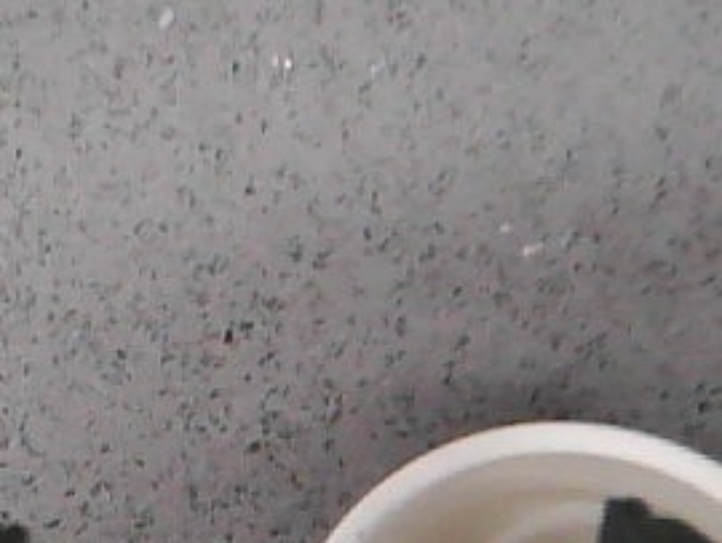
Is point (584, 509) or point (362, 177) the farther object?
point (362, 177)

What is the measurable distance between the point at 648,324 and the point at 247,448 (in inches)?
3.86

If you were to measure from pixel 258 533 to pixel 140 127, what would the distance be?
0.11m

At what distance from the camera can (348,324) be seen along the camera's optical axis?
0.32 metres

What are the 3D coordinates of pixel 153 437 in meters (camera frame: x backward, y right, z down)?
(-0.315, -0.050, 0.040)

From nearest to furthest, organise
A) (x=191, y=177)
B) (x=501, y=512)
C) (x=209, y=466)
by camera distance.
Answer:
(x=501, y=512) < (x=209, y=466) < (x=191, y=177)

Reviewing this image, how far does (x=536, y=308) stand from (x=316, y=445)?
2.40 inches

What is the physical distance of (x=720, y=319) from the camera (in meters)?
0.30

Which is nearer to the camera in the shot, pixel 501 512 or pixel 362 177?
pixel 501 512

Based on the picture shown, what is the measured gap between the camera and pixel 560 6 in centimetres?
33.0

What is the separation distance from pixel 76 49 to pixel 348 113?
0.08m

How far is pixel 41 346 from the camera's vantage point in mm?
326

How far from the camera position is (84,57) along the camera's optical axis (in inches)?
13.58

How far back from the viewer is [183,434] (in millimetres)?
314

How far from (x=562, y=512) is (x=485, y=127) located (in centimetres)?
9.5

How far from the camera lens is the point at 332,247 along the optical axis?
321 mm

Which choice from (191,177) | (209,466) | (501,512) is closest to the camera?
(501,512)

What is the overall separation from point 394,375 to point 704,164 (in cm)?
8.8

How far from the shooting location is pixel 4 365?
32.6cm

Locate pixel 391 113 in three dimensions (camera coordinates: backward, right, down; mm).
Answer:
(-329, 8, -39)

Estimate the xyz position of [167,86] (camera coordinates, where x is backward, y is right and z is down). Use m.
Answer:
(-0.339, -0.050, -0.048)

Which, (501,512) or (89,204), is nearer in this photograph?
(501,512)

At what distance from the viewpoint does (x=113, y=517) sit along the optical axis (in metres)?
0.31
